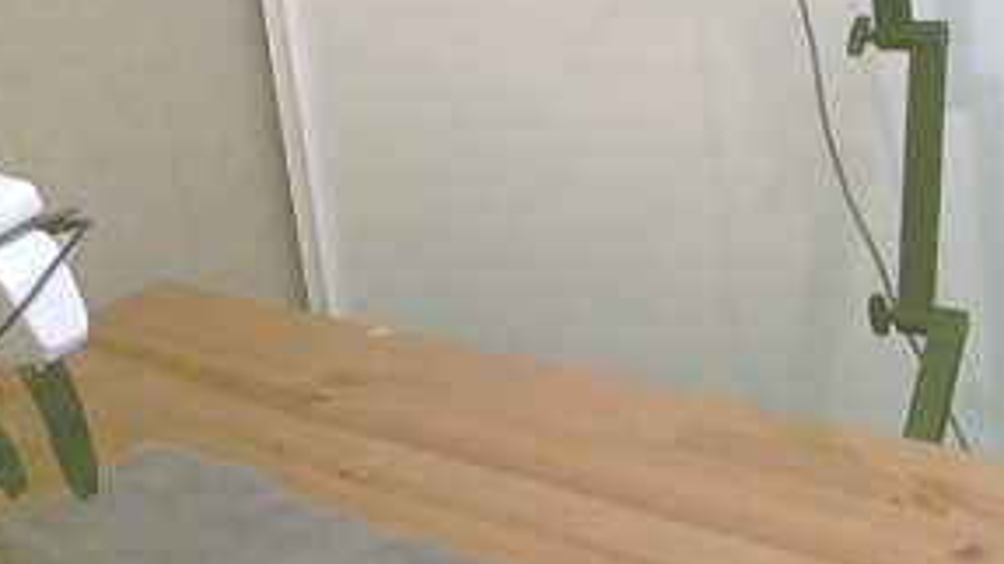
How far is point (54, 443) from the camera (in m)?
0.865
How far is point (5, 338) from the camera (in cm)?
84.1
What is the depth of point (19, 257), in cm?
81.8
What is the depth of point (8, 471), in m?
0.935
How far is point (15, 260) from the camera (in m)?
0.815
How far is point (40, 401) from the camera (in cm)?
85.7
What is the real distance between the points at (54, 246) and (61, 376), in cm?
8.7
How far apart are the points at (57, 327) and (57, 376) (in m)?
0.054
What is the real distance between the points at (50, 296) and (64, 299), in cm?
1.0
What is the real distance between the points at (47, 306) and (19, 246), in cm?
3.9
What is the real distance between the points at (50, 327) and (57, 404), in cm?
6.9
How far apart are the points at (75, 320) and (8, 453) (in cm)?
16.6
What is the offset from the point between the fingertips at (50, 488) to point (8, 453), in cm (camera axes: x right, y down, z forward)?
-3.4, -1.7, 2.6
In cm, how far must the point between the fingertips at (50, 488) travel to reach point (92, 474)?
5.0
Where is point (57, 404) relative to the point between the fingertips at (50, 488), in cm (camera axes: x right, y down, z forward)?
1.6, -6.5, -5.3
